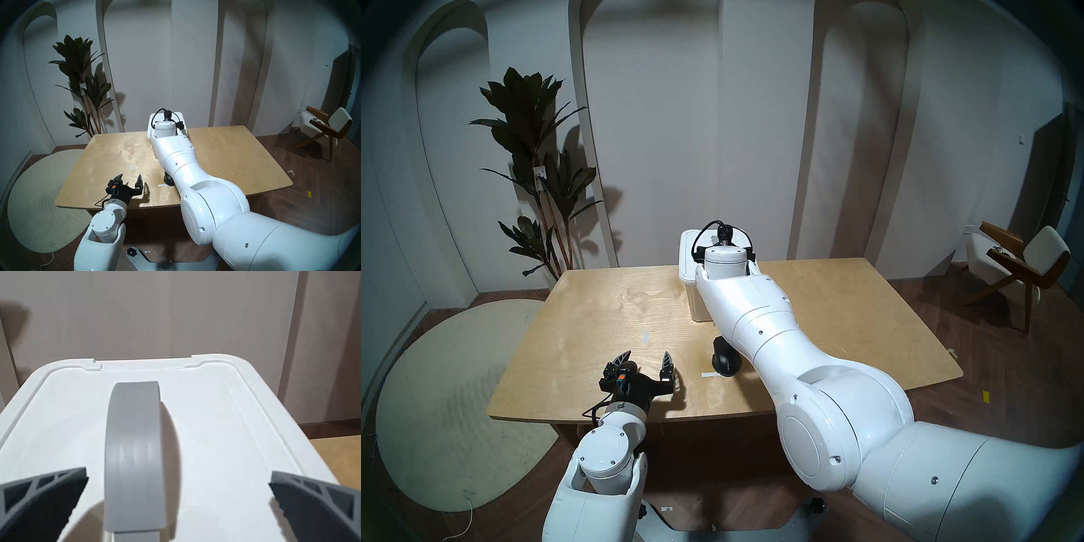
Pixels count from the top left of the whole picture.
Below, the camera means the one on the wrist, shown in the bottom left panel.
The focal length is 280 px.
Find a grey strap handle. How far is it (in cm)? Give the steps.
Position in the image: (133, 455)
Endpoints: (103, 477), (164, 474)
Size in the image = √((164 - 103)² + (477 - 474)²) = 61 px
Actual size ≈ 2.4 cm
Distance = focal length · actual size / size in the image = 280 · 2.4 / 61 = 11.0 cm
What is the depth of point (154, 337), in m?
1.337
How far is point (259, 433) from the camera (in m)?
0.194
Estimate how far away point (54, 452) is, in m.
0.175
